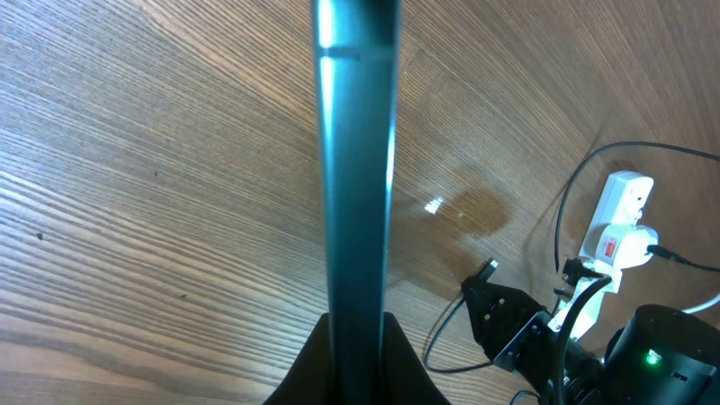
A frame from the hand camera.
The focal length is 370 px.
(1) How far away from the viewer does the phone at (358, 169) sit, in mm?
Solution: ~48mm
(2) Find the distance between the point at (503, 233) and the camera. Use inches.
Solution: ~16.1in
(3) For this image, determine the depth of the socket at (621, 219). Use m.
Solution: ~0.438m
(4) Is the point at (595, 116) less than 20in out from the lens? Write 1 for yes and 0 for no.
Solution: 1
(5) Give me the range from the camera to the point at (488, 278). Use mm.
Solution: ~429mm
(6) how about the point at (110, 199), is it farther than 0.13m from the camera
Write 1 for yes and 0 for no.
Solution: 1
